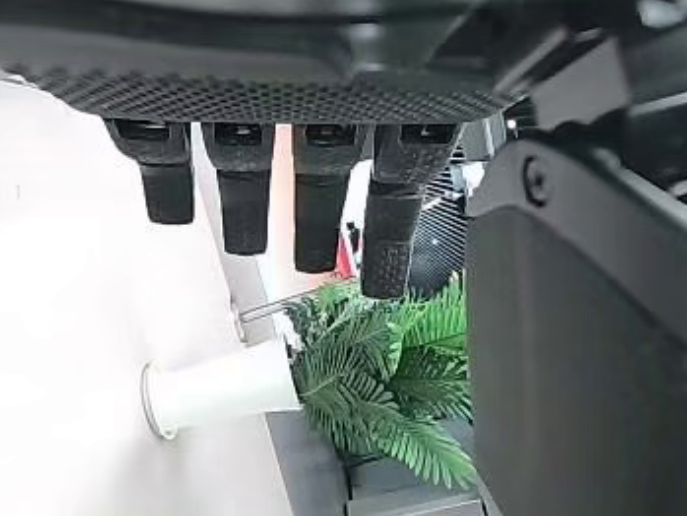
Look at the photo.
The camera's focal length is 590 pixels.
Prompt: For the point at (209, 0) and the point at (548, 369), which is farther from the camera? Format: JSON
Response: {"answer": "point at (548, 369)"}

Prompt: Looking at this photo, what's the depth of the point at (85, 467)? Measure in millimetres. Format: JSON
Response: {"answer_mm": 1155}

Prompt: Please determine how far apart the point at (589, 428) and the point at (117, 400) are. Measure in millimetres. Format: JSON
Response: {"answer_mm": 1427}

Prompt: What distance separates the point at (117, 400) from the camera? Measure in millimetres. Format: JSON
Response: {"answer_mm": 1344}

